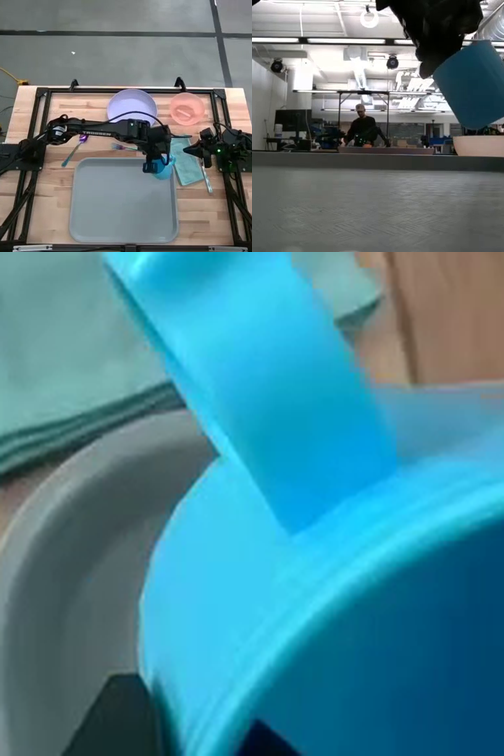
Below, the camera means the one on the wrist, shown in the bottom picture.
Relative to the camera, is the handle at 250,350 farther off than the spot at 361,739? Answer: Nope.
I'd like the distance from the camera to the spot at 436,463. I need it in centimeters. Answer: 8 cm.
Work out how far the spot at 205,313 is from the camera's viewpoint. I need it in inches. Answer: 3 in.
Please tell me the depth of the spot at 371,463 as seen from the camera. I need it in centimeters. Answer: 9 cm.
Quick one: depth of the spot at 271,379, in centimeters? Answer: 8 cm.
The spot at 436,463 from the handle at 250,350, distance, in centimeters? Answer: 2 cm.
